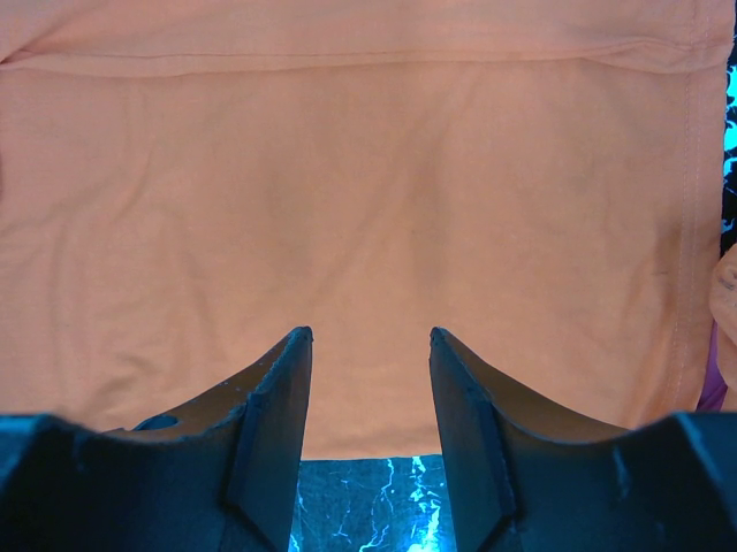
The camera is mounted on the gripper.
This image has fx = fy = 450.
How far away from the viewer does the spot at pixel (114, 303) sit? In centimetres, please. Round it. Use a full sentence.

Measured from the camera, the spot at pixel (114, 303) is 27 centimetres away.

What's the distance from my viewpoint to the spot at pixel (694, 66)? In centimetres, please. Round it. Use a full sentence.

Measured from the camera, the spot at pixel (694, 66) is 23 centimetres away.

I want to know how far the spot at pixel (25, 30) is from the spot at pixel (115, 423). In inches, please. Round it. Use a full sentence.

The distance of the spot at pixel (25, 30) from the spot at pixel (115, 423) is about 9 inches.

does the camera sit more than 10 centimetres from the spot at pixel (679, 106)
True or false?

True

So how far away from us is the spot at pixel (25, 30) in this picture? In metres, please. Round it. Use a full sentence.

The z-distance from the camera to the spot at pixel (25, 30) is 0.24 metres.

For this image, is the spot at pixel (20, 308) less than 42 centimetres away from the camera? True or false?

True

